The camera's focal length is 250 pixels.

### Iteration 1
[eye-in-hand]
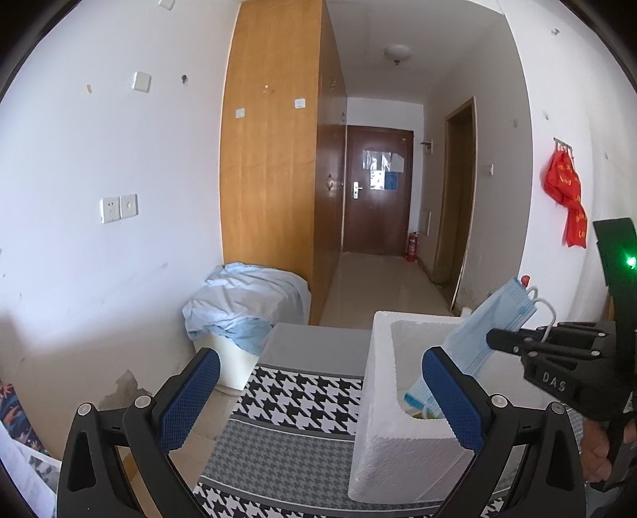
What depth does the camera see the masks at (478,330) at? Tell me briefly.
Somewhere near 18.5 centimeters.

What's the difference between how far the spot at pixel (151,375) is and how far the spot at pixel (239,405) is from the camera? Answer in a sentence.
I'd say 52.9 centimeters.

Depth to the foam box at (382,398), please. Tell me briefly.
15.9 centimeters, roughly.

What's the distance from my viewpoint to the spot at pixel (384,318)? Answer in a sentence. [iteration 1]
That's 26.9 centimeters.


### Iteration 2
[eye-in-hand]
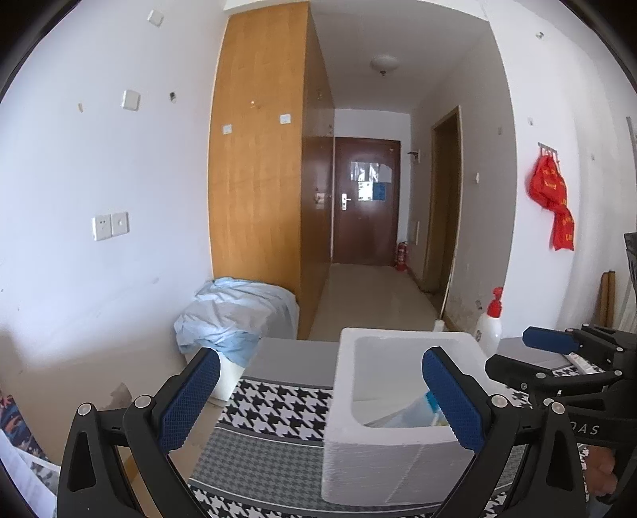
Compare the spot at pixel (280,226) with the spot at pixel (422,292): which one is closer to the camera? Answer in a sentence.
The closer one is the spot at pixel (280,226).

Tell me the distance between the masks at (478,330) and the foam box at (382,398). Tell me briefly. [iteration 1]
About 10.9 centimeters.

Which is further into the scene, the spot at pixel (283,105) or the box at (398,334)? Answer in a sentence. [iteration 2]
The spot at pixel (283,105) is farther.

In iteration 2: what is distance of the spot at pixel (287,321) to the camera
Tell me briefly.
Approximately 132.3 centimeters.

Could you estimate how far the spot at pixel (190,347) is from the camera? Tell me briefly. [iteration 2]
103.6 centimeters or so.

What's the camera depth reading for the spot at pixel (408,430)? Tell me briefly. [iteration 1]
13.0 centimeters from the camera.

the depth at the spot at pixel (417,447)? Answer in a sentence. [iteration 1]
The depth is 12.6 centimeters.

